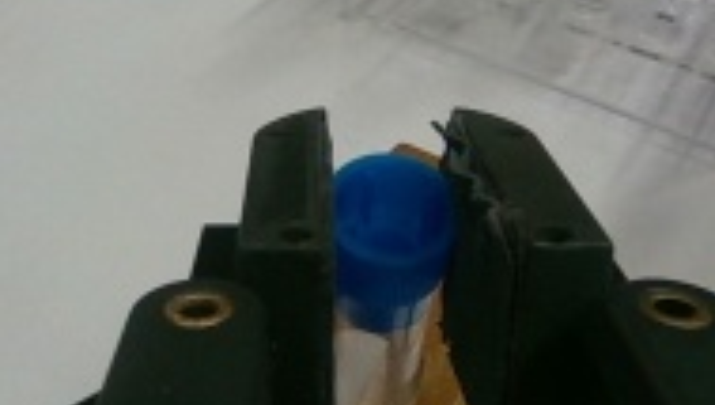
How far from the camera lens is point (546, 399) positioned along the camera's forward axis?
73 millimetres

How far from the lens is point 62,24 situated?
317mm

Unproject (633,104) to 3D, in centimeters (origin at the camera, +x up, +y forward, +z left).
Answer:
(3.5, 29.2, -9.6)

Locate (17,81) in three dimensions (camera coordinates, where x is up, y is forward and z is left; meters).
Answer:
(0.045, 0.294, 0.126)

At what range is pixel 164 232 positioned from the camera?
0.818ft

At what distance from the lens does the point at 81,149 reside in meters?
0.272

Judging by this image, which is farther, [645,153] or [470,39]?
[470,39]

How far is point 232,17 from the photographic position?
0.325 metres

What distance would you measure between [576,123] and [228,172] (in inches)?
4.77

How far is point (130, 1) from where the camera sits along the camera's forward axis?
0.329m

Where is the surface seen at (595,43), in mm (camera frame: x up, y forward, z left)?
(53, 277, -79)

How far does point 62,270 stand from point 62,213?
2.3 cm

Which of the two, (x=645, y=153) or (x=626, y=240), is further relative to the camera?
(x=645, y=153)

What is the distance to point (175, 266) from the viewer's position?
241 millimetres

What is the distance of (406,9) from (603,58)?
0.251 ft

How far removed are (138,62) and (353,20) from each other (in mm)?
86

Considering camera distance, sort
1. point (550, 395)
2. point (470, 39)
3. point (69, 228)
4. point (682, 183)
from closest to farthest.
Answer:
point (550, 395) → point (69, 228) → point (682, 183) → point (470, 39)

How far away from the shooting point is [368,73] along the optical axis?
30.3 centimetres

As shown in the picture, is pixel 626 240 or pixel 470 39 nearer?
pixel 626 240

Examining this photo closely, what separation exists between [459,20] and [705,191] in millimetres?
104

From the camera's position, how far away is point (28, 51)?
305 mm

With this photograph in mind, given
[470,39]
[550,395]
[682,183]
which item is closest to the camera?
[550,395]

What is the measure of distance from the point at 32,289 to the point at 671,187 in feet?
0.657
